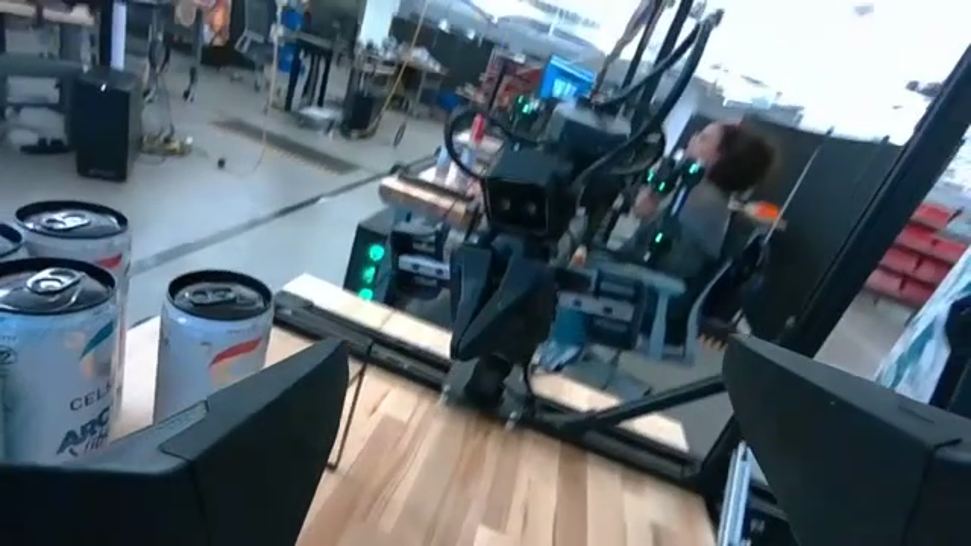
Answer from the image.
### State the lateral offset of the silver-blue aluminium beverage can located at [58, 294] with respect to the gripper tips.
21.7 centimetres to the left

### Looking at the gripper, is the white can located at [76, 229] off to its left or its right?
left

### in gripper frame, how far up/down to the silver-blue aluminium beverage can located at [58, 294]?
3.2 centimetres down

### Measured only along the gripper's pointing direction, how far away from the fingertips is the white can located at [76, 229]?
around 18.4 centimetres

